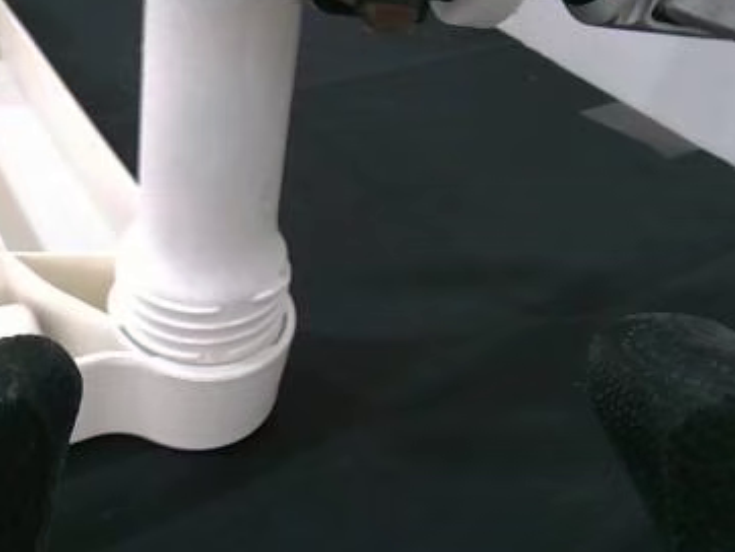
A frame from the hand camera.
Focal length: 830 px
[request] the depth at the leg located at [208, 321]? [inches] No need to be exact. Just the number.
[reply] 9
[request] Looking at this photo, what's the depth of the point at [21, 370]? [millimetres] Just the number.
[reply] 85
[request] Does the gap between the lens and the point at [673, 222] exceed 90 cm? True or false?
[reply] false
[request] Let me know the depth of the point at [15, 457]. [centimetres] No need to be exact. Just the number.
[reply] 8
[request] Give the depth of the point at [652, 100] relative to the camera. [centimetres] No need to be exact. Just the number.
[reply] 49
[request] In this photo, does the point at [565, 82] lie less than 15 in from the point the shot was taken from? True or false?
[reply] false
